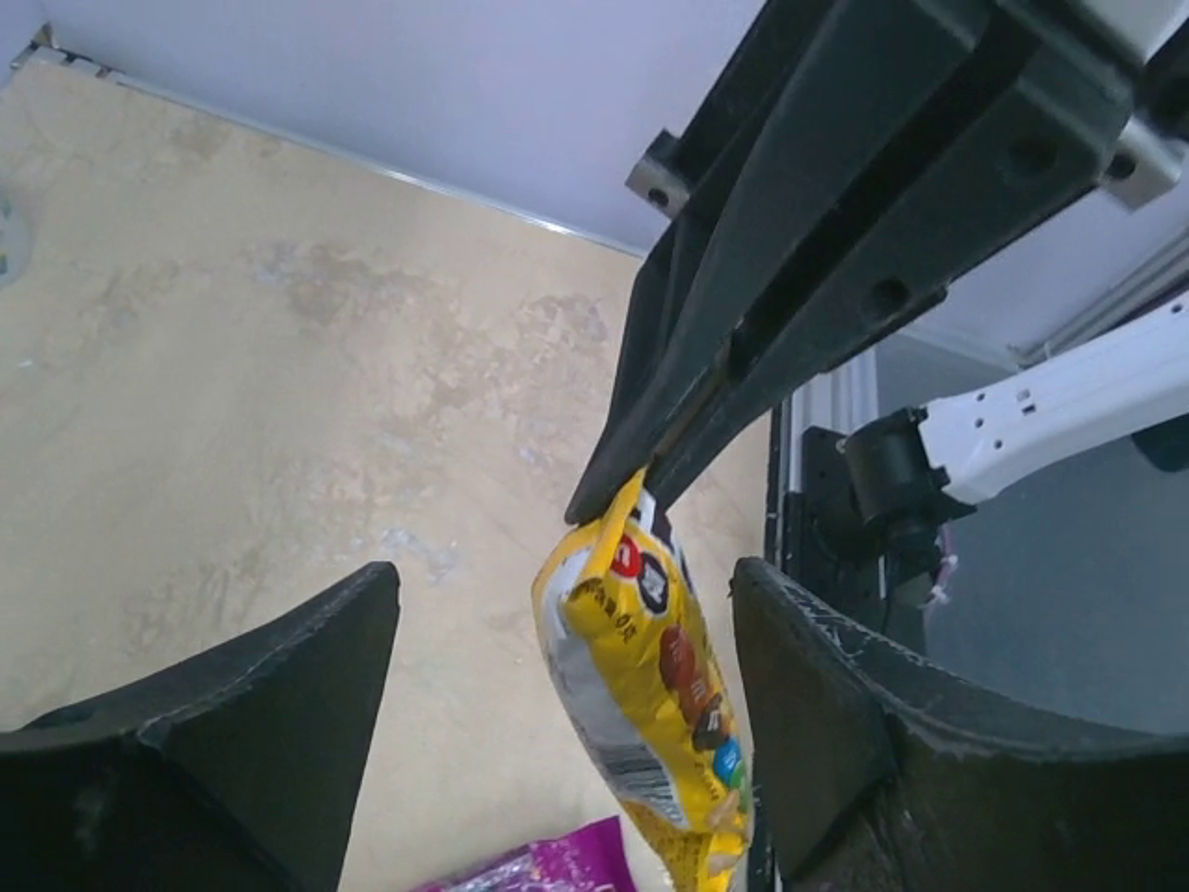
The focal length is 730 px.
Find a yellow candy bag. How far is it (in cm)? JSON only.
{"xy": [621, 627], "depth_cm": 13.0}
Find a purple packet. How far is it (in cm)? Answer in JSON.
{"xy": [580, 863], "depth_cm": 39.8}
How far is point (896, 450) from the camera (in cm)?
49.5
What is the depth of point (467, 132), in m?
0.68
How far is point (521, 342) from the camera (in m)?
0.62
